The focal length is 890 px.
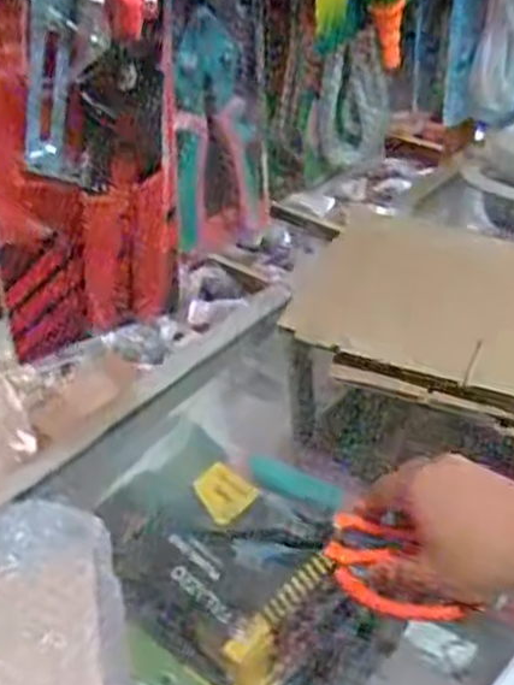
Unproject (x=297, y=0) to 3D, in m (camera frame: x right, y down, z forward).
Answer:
(0.029, -0.242, 0.634)

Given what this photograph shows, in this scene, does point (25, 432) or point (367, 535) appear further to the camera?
point (25, 432)

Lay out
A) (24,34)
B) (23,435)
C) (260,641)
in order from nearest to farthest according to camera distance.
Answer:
(24,34) < (260,641) < (23,435)

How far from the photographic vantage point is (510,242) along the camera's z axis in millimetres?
732

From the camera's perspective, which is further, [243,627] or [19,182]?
[243,627]

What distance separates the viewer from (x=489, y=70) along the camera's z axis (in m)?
0.699

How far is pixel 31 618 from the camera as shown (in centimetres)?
42.8

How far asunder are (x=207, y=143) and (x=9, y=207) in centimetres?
22.3

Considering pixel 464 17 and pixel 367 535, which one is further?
pixel 464 17

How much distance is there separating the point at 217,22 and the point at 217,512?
1.288ft

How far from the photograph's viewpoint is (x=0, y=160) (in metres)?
0.431

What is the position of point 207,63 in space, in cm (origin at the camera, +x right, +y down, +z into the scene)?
(-3.4, -19.3, 61.6)

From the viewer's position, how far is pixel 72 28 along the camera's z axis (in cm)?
38.8

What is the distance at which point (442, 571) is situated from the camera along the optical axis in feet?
1.627

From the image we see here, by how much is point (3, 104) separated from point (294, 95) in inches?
13.16

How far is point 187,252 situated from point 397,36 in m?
0.226

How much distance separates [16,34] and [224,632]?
461mm

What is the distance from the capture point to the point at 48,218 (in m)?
0.456

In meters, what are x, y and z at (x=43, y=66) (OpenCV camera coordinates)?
(-0.095, -0.123, 0.398)

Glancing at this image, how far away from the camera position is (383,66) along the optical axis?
0.688 meters

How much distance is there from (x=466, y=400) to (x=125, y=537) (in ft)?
0.957

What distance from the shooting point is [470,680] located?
683 millimetres

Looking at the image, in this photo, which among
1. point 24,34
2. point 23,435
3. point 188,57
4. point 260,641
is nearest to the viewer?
point 24,34
